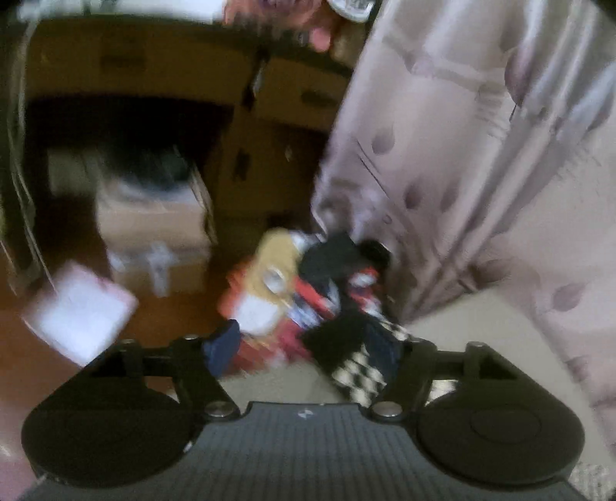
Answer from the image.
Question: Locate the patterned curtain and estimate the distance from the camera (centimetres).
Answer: column 481, row 154, 40.5 centimetres

